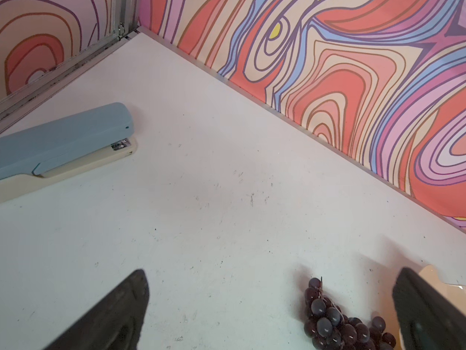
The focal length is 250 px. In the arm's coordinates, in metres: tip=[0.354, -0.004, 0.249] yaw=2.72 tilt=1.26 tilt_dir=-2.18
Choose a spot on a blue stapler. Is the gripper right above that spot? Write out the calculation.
Blue stapler: at (47, 152)
Going straight down, the gripper lands at: (150, 347)
Error right in the picture ~ -0.148 m
Error up in the picture ~ 0.133 m
Picture right, in the arm's axes = (cos(yaw), sin(yaw)) = (cos(2.72), sin(2.72)) = (-0.912, 0.409)
Picture up, in the arm's axes = (-sin(yaw), cos(yaw)) = (-0.409, -0.912)
Move = error right * picture right + error up * picture up = -0.148 * (-0.912, 0.409) + 0.133 * (-0.409, -0.912) = (0.081, -0.182) m
Target = tip + move = (0.354, -0.004) + (0.081, -0.182) = (0.435, -0.186) m
Length of the move = sqrt(0.081**2 + (-0.182)**2) = 0.199 m
Lined up (within 0.02 m)? 0.199 >= 0.02, so no
